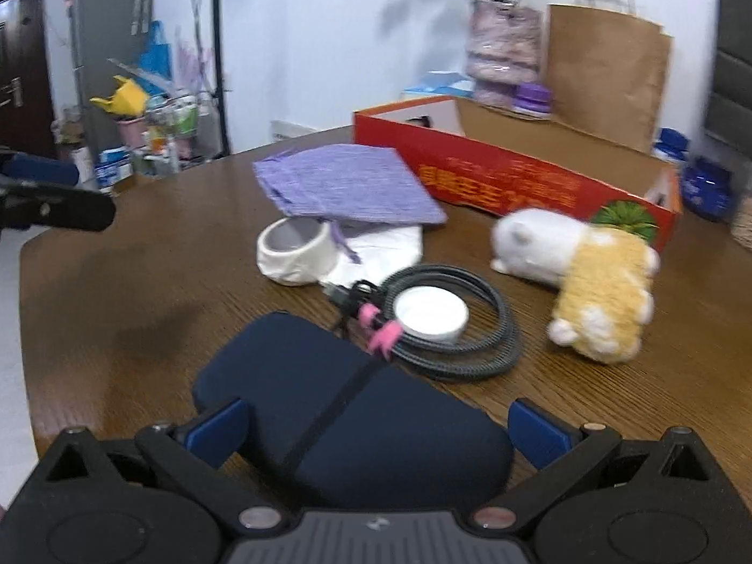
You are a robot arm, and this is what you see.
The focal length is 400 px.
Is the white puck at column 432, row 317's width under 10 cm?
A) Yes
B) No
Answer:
A
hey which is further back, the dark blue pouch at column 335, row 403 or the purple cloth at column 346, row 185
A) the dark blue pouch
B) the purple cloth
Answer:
B
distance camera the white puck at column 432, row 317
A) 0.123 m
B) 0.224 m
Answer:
B
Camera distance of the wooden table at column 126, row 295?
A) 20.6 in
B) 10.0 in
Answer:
B
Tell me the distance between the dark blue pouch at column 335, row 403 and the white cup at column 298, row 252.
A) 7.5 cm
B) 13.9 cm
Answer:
B
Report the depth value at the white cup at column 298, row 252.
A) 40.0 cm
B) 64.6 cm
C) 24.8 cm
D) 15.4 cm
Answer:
C
